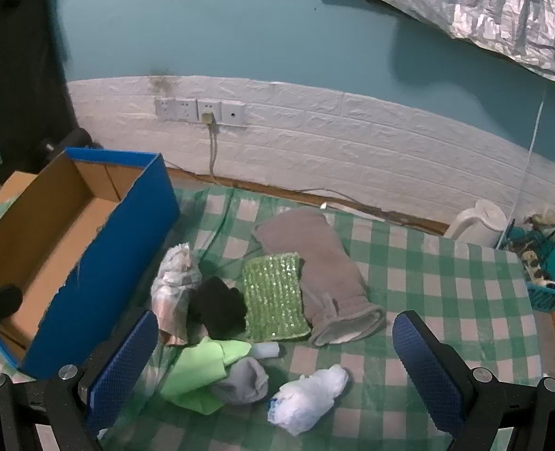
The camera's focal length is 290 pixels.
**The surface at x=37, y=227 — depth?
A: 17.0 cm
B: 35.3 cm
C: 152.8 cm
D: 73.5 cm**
B

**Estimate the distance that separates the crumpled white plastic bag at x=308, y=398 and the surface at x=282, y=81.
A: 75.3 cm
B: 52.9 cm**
A

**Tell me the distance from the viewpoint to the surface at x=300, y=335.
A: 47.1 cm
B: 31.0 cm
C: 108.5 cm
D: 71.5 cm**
B

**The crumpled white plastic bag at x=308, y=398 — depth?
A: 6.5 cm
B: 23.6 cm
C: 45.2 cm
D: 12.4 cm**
B

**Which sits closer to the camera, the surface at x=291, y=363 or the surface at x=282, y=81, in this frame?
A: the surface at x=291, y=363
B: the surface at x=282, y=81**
A

